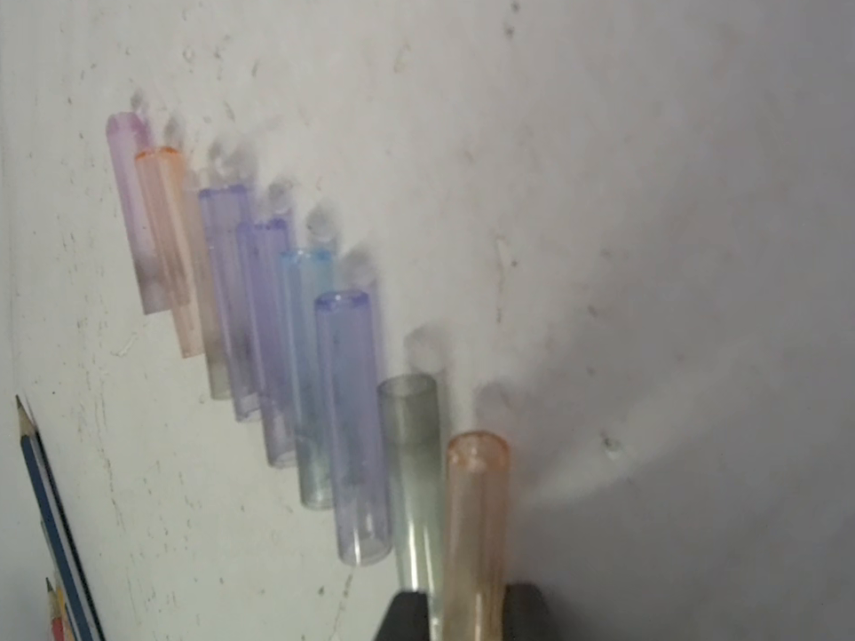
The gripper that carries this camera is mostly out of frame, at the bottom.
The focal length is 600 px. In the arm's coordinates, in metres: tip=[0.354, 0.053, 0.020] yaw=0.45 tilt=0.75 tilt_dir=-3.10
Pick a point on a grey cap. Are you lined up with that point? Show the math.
Grey cap: at (415, 471)
Where the gripper would land if lowered straight down: (467, 619)
Offset right in the image ≈ -0.014 m
Offset up in the image ≈ 0.018 m
Image right, in the arm's axes = (cos(yaw), sin(yaw)) = (cos(0.45), sin(0.45)) = (0.900, 0.435)
Image up, in the arm's axes = (-sin(yaw), cos(yaw)) = (-0.435, 0.900)
Move = offset right · image right + offset up · image up = -0.014 · (0.900, 0.435) + 0.018 · (-0.435, 0.900) = (-0.020, 0.010) m
Goal = tip + move = (0.354, 0.053) + (-0.020, 0.010) = (0.334, 0.063) m
Length of the move = √((-0.020)² + 0.010²) = 0.022 m
Lined up (within 0.02 m)? 0.022 ≥ 0.02, so no
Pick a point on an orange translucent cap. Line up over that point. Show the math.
Orange translucent cap: at (476, 544)
Where the gripper would land if lowered straight down: (467, 619)
Offset right in the image ≈ 0.000 m
Offset up in the image ≈ 0.011 m
Image right, in the arm's axes = (cos(yaw), sin(yaw)) = (cos(0.45), sin(0.45)) = (0.900, 0.435)
Image up, in the arm's axes = (-sin(yaw), cos(yaw)) = (-0.435, 0.900)
Move = offset right · image right + offset up · image up = 0.000 · (0.900, 0.435) + 0.011 · (-0.435, 0.900) = (-0.005, 0.010) m
Goal = tip + move = (0.354, 0.053) + (-0.005, 0.010) = (0.349, 0.063) m
Length of the move = √((-0.005)² + 0.010²) = 0.011 m
Lined up before the move (within 0.02 m)? 0.011 < 0.02, so yes
